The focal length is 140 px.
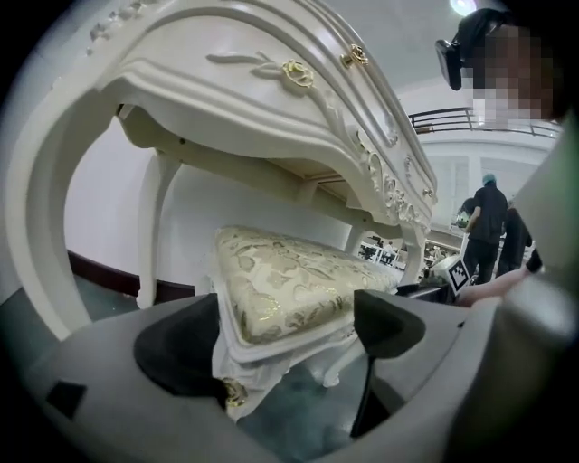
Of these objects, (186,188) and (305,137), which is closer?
(305,137)

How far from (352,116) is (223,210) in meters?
0.455

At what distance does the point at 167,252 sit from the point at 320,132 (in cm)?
58.3

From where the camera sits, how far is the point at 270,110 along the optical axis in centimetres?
7.9

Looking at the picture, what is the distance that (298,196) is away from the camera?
497 mm

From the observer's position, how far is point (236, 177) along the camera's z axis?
0.421m

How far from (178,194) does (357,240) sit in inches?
33.98

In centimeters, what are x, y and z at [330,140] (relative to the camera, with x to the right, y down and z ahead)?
(4.1, -8.8, 11.8)

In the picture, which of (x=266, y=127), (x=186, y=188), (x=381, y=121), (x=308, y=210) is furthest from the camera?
(x=308, y=210)

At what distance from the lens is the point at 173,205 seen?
374 millimetres

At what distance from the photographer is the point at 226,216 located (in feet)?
1.531

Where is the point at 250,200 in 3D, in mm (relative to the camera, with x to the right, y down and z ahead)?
(-144, -108, 485)

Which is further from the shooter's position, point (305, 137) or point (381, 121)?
point (381, 121)

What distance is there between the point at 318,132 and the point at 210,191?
42.8 cm

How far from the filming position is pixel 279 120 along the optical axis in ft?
0.281

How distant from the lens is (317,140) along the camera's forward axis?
0.110 meters

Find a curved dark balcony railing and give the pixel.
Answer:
(443, 113)

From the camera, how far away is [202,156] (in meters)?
0.344
